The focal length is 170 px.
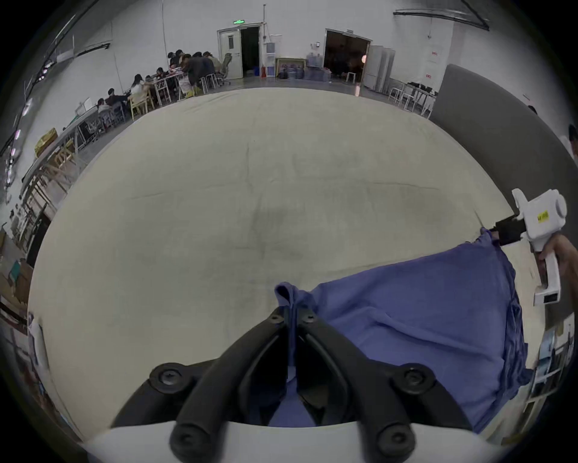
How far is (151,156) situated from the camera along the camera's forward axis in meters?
0.318

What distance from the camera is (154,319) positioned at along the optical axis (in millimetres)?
135

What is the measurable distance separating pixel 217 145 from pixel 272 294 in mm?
328

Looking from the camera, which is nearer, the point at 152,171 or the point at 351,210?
the point at 351,210

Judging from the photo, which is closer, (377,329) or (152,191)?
(377,329)

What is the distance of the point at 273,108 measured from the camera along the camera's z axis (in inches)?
18.49

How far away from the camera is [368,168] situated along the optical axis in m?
0.289

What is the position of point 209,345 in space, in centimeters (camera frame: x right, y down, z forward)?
(-7.7, 10.9, 13.0)

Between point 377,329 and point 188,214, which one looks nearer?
point 377,329

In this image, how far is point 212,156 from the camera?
297 mm

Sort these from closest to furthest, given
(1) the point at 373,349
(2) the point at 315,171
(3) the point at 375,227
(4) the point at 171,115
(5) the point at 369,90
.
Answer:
1. (1) the point at 373,349
2. (3) the point at 375,227
3. (2) the point at 315,171
4. (4) the point at 171,115
5. (5) the point at 369,90

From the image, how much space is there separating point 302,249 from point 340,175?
0.510 feet

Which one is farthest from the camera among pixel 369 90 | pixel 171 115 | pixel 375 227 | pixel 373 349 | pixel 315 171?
pixel 369 90

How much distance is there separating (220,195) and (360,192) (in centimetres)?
21.3

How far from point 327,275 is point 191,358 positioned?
6.57 inches

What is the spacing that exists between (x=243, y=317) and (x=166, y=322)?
88 millimetres

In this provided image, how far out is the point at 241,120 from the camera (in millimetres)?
404

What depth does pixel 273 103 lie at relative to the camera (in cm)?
50.9

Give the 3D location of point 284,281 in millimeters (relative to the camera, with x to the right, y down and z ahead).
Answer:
(-5, 51, 171)

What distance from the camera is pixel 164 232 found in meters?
0.198

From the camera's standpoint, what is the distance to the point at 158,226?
20.2cm

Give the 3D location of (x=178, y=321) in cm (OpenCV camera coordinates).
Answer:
(-11.6, 9.3, 13.9)

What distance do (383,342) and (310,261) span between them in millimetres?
130
